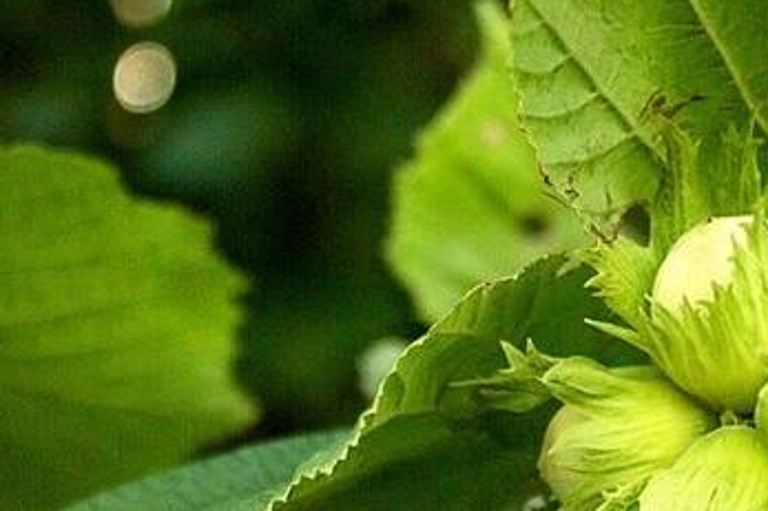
Which is further into the scene, the unripe nut at (733, 324) or the small leaf at (474, 189)? the small leaf
